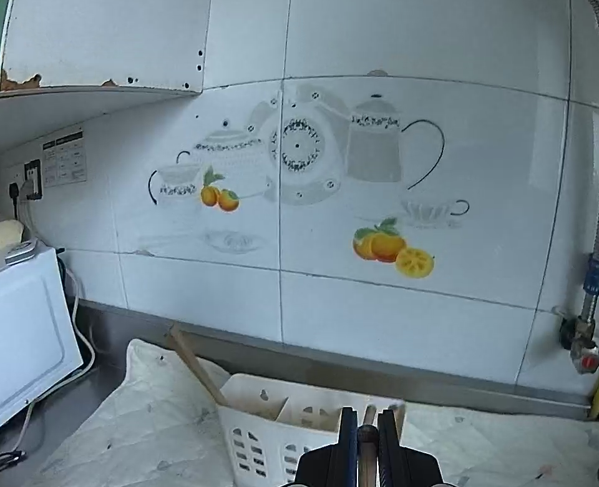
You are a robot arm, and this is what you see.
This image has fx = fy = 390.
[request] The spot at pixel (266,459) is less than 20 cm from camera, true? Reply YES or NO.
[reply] NO
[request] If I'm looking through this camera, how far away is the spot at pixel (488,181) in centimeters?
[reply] That's 38.4 cm.
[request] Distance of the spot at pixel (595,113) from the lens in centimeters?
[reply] 31.3 cm.
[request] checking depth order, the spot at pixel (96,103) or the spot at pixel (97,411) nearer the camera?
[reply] The spot at pixel (96,103), it seems.
